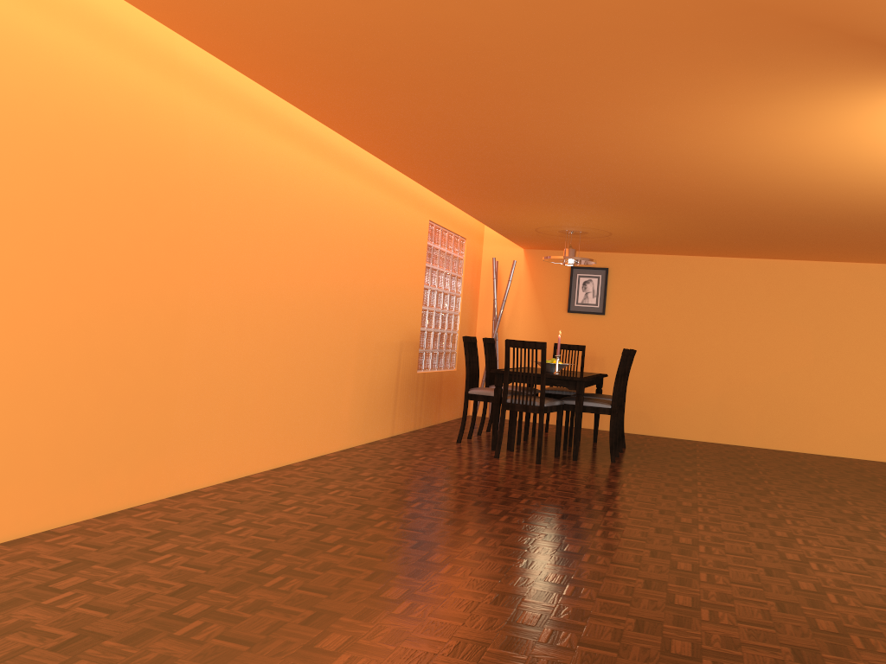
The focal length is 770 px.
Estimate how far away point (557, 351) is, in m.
5.605
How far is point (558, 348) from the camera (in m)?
6.146
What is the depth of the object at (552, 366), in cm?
590.0
